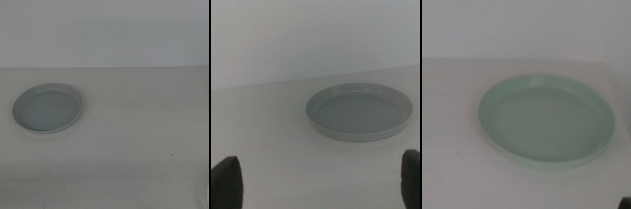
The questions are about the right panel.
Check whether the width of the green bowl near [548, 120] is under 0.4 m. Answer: Yes.
